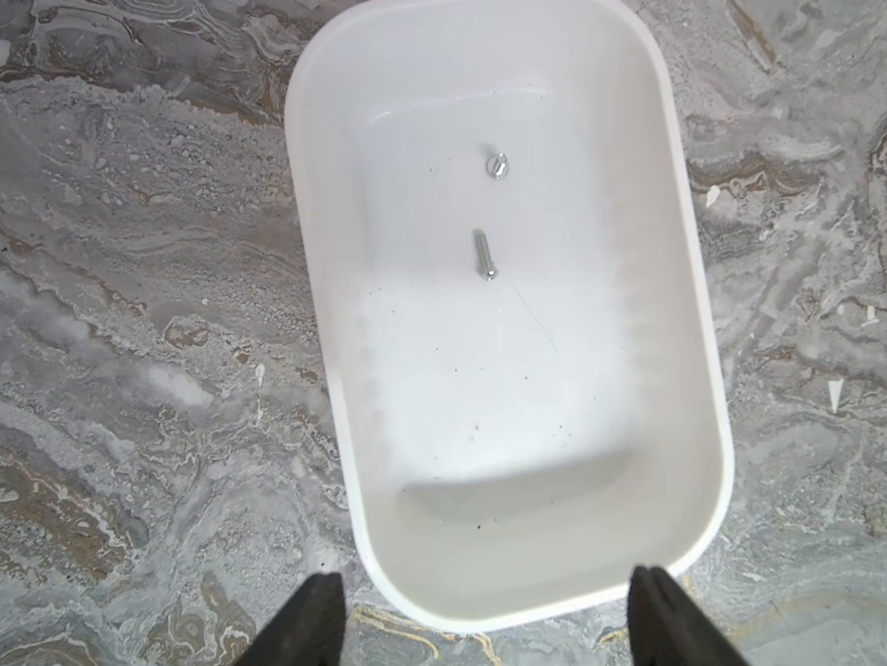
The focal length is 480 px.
Input: Is the shallow white box near column 528, row 404 right of the gripper or left of it?
Output: To reach the shallow white box near column 528, row 404, the hand has to go right.
Input: What left/right and up/down correction puts the screw near column 481, row 241 dead ahead of the jaws?
Output: In the wrist camera view, aligning the jaws with the screw near column 481, row 241 takes a move of 0.3cm to the left and 0.5cm up.
Input: how far ahead of the gripper tips is the screw near column 481, row 241 along its axis
Output: Moving straight along its axis, the tool tip reaches the level of the screw near column 481, row 241 after 18.1cm.
